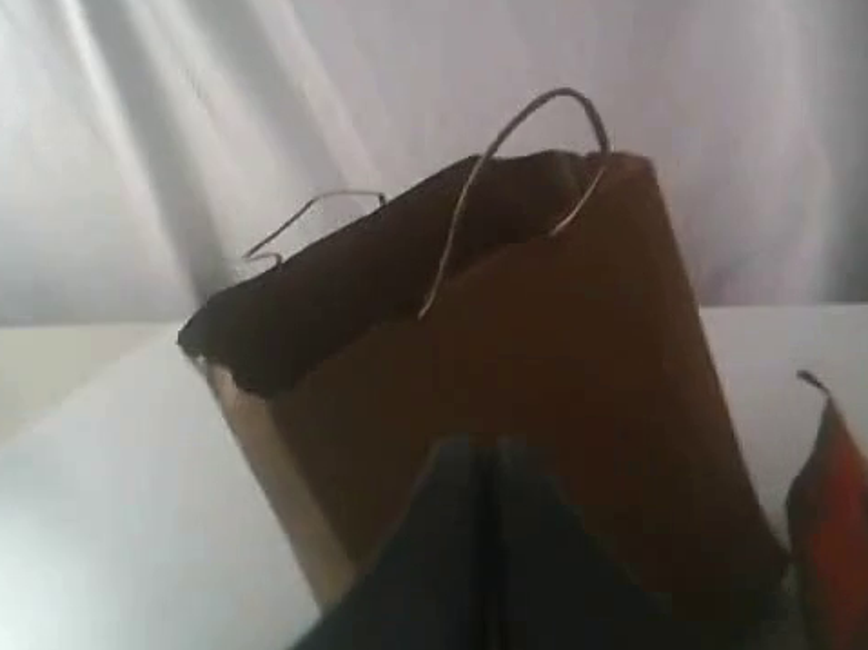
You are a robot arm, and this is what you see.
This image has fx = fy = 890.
Measured only along the gripper's pointing direction, how far away from the fingertips is the brown pouch at <511, 300>? Tell me briefly.
Answer:
About 23.9 centimetres.
How far left or right should I steer the arm to line up with the brown pouch at <511, 300>? Tell me briefly.
Answer:
My estimate is 2.0 centimetres to the right.
